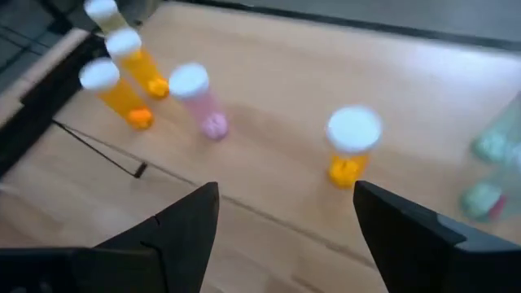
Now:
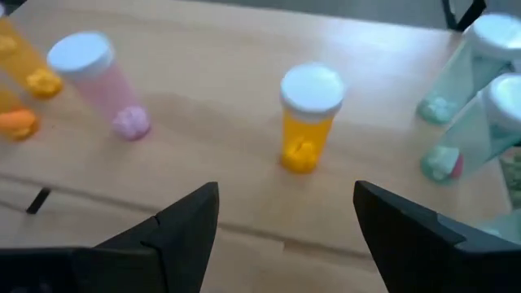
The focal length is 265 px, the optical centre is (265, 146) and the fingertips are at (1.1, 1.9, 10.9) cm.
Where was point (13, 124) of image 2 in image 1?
[137, 119]
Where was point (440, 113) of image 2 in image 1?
[493, 151]
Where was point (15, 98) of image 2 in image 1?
[139, 100]
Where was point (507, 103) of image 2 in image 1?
out of view
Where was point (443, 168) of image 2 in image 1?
[480, 206]
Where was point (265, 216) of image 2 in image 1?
[306, 217]
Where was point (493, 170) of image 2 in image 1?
out of view
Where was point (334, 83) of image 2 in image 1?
[372, 127]
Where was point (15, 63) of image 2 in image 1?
[140, 70]
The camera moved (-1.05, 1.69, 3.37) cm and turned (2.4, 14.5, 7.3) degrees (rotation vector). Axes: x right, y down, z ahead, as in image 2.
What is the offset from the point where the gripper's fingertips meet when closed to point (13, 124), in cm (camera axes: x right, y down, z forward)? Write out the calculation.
In image 1: (137, 119)
Lens distortion: small, but there's too little parallax to triangulate reliably
Estimated depth ≈ 16.2 cm
Right of the camera ≈ -15.6 cm
Down from the camera ≈ -1.4 cm
From the fingertips = (right, down, depth) - fingertips = (-15.6, -1.4, 16.2) - (1.1, 1.9, 10.9) = (-16.7, -3.3, 5.3) cm
Between the fingers? no
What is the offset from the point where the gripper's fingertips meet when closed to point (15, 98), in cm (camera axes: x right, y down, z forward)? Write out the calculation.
In image 1: (139, 100)
Lens distortion: small
Without the rotation = (139, 100) rotated by (-2.4, -14.5, -7.3) degrees = (39, 128)
Disparity in y = 128 - 98 = 30 px
Pixels from centre = 128 - 146 = -18 px
Depth = (focal length · move down - pixels from centre · move ahead) / disparity = (265 · 1.69 - (-18) · 3.37) / 30 = (447.85 - (-60.66)) / 30 = 508.51 / 30 = 17.0 cm
Right of the camera ≈ -16.3 cm
Down from the camera ≈ -3.1 cm
From the fingertips = (right, down, depth) - fingertips = (-16.3, -3.1, 17.0) - (1.1, 1.9, 10.9) = (-17.4, -5.0, 6.1) cm
Between the fingers? no
